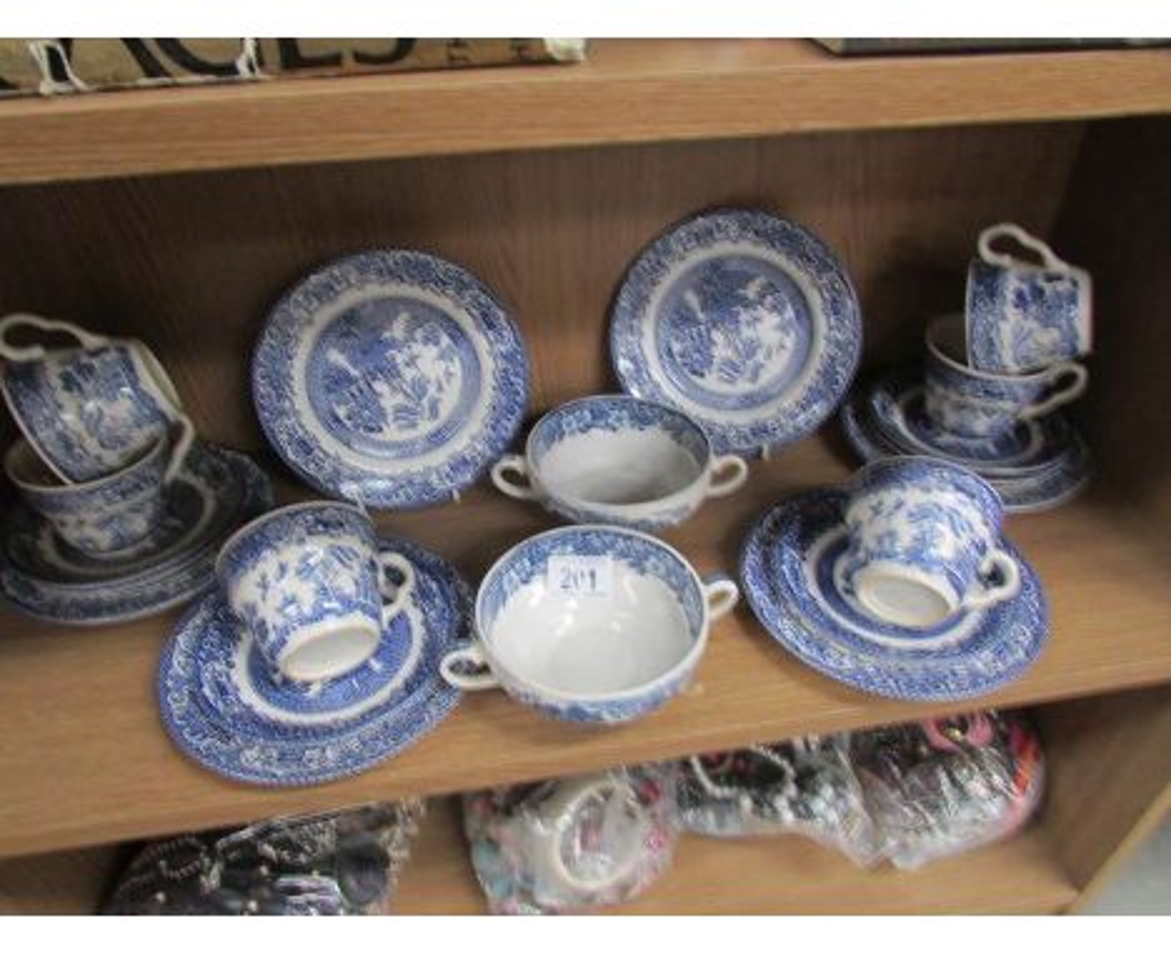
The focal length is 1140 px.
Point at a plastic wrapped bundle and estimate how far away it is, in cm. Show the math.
Location: (276, 867)
Edges: (111, 894), (409, 847)
Apparent size = √((409 − 111)² + (894 − 847)²) = 302 px
True size ≈ 19.2 cm
Distance = focal length × true size / apparent size = 1140 × 19.2 / 302 = 72.5 cm
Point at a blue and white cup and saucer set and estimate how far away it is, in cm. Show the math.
Location: (314, 649)
Edges: (173, 739), (446, 564)
Apparent size = √((446 − 173)² + (739 − 564)²) = 324 px
True size ≈ 16.4 cm
Distance = focal length × true size / apparent size = 1140 × 16.4 / 324 = 57.7 cm
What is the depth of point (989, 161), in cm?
69.1
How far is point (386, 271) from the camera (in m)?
0.645
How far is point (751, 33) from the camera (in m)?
0.463
